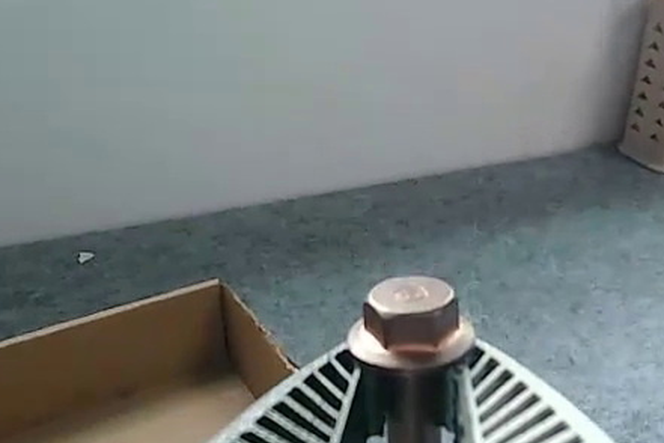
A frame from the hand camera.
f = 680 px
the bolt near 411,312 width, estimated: 17 millimetres
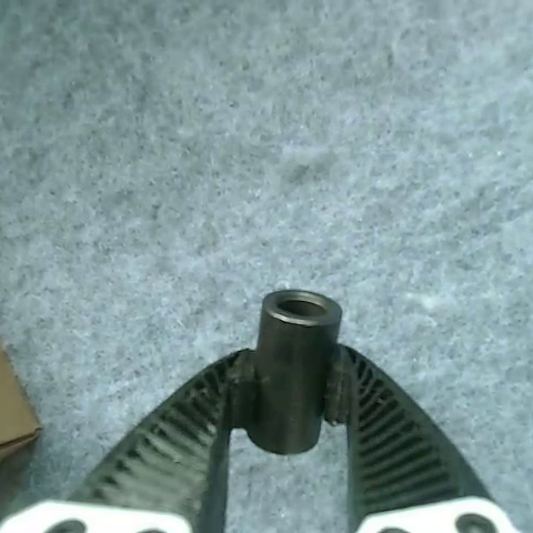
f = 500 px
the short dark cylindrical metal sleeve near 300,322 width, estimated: 17 millimetres
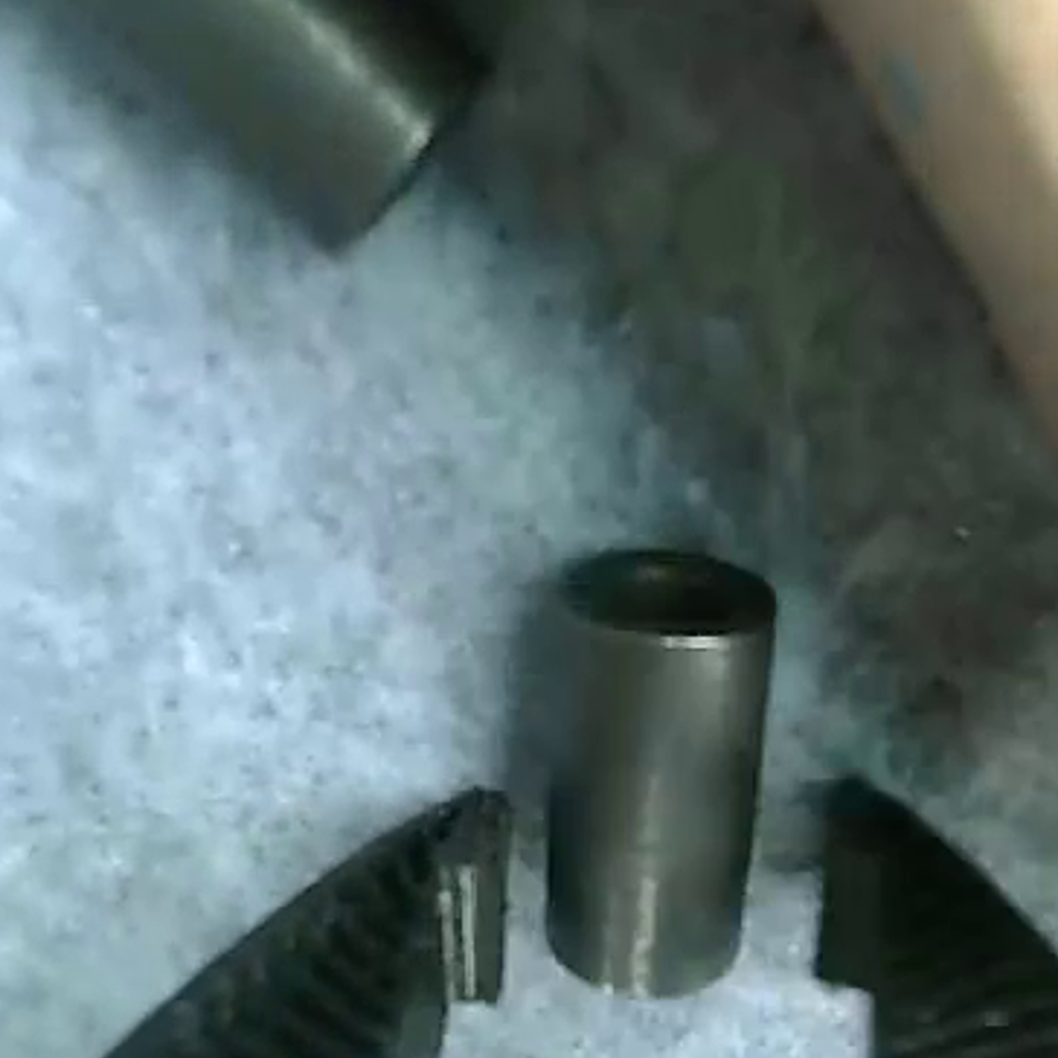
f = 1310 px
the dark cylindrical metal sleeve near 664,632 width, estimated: 17 millimetres
